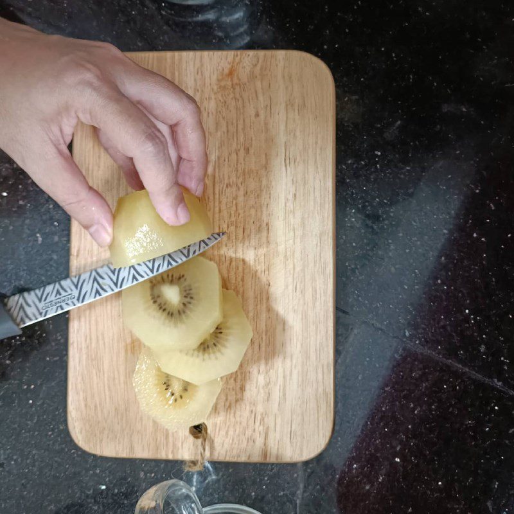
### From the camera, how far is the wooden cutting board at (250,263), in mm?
About 450 millimetres from the camera.

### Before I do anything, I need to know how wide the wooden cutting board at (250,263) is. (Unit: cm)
14.3 centimetres wide.

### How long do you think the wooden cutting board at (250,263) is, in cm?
About 22.5 centimetres, I think.

